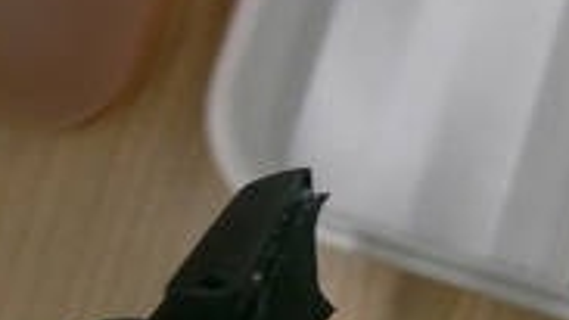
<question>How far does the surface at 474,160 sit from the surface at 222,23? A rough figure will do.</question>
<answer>7 centimeters</answer>
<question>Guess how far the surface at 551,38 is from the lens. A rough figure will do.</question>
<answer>15 centimeters</answer>
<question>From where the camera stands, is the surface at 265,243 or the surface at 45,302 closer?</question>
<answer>the surface at 265,243</answer>
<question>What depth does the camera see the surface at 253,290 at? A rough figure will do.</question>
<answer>7 centimeters</answer>
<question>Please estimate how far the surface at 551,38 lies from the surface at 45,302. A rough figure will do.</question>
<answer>14 centimeters</answer>
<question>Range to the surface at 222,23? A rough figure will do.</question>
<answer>17 centimeters</answer>
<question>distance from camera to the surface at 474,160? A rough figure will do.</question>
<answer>16 centimeters</answer>
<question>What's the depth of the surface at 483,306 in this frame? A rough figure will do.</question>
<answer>15 centimeters</answer>
